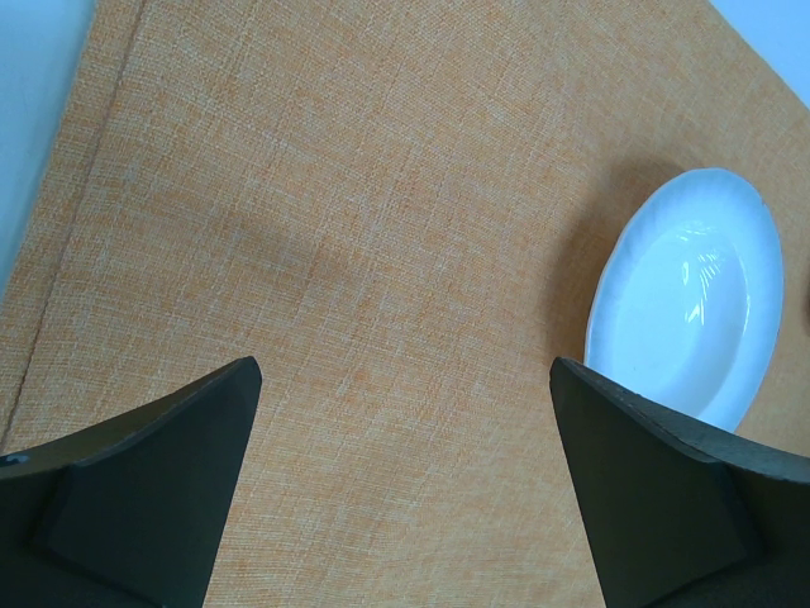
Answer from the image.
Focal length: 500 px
The off-center distance of the white plate at (685, 319) from the gripper centerline is 0.183 meters to the right.
The axial distance from the jaws to the white plate at (685, 319) is 0.083 meters.
